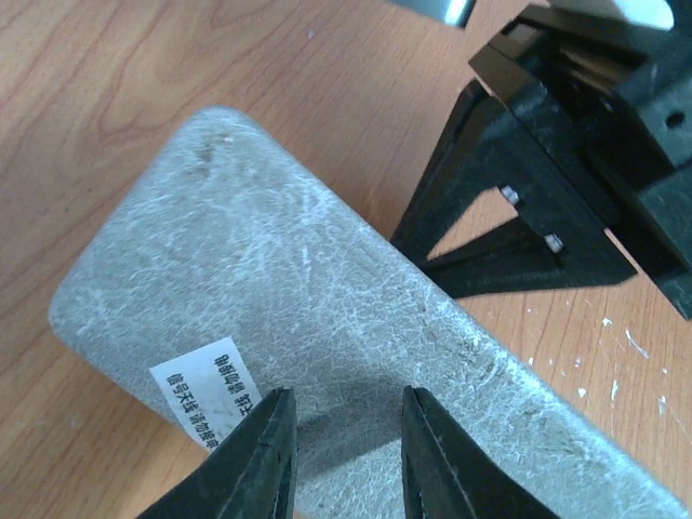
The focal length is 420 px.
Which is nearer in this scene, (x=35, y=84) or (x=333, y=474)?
(x=333, y=474)

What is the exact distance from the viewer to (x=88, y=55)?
0.471 ft

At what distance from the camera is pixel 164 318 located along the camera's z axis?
0.100 m

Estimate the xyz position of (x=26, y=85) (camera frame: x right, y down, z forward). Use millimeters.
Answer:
(-100, -55, 133)

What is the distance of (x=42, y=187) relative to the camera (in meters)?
0.127

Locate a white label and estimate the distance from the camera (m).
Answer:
[211,395], 0.103 m

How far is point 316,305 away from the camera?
9.7 centimetres

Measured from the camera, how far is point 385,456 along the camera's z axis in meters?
0.102

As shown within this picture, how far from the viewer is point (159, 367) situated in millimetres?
102

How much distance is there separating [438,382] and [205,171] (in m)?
0.072

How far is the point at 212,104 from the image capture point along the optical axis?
6.25 inches

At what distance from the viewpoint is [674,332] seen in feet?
0.807

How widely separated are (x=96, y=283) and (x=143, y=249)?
1.5cm

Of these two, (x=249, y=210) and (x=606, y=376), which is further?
(x=606, y=376)

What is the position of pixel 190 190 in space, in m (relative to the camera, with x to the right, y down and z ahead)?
(-0.034, -0.016, 0.096)

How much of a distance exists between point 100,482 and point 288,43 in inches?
6.86

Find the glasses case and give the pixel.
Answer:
(325, 314)

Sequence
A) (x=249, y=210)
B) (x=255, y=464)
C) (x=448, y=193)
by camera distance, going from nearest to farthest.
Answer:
(x=255, y=464) → (x=249, y=210) → (x=448, y=193)
